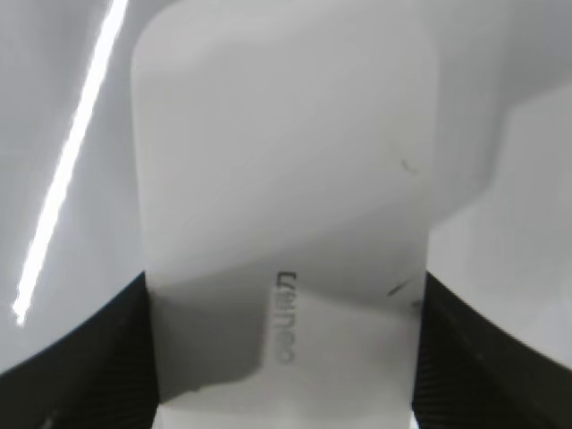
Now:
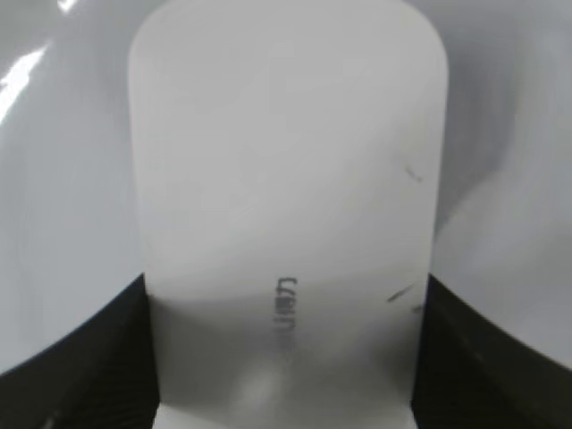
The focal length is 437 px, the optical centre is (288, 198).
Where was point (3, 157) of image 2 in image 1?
[27, 201]
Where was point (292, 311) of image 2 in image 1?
moved
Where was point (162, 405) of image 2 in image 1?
moved
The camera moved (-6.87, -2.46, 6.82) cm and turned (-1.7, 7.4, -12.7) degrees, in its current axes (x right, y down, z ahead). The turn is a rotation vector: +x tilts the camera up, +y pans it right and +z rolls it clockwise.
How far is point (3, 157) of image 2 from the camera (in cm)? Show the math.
Match in image 1: (27, 201)
Lens distortion: small
With the camera's turn undone = (27, 201) rotated by (1.7, -7.4, 12.7) degrees = (-49, 118)
Disparity in x = -49 - 3 = -52 px
Pixels from centre = -49 - 288 = -337 px
Depth = (focal length × move right - pixels from centre × move ahead) / disparity = (437 × (-6.87) - (-337) × 6.82) / (-52) = (-3002.19 - (-2298.34)) / (-52) = -703.85 / (-52) = 13.5 cm
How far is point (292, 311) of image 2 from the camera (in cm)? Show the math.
Match in image 1: it moved, so can't triangulate
Estimated depth ≈ 9.4 cm
